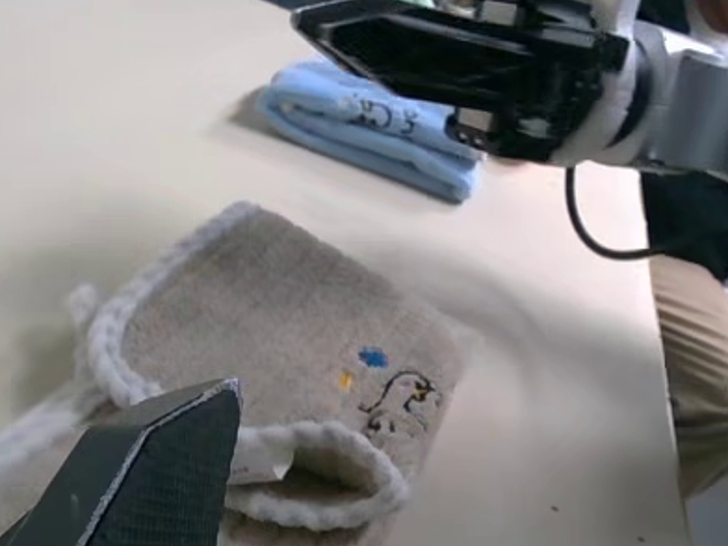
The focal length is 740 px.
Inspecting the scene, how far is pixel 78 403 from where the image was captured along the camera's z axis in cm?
23.2

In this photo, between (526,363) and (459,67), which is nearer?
(459,67)

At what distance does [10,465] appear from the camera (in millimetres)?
209

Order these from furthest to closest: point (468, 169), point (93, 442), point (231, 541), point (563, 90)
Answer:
point (468, 169)
point (563, 90)
point (231, 541)
point (93, 442)

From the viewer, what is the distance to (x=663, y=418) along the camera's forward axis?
344 mm

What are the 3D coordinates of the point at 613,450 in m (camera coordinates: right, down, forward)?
(0.110, 0.078, 0.310)

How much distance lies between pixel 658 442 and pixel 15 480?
26.2 cm

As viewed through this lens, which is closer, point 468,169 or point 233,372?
point 233,372

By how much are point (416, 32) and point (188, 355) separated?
132 millimetres

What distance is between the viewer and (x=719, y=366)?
945 mm

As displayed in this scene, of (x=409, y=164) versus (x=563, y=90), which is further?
(x=409, y=164)

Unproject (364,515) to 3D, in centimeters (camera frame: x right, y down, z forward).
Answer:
(0.0, 7.6, 22.3)

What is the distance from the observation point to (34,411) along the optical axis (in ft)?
0.751

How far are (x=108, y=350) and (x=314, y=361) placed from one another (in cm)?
7.3

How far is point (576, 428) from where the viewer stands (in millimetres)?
316

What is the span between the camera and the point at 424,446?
0.902ft

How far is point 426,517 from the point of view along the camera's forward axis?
24.4 centimetres

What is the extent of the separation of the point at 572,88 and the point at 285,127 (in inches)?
11.35

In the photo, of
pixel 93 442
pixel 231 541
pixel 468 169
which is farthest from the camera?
pixel 468 169

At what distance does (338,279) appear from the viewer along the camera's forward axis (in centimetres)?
31.7

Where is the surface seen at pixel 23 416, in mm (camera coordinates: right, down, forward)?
(-103, 44, 226)

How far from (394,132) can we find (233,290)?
0.256m
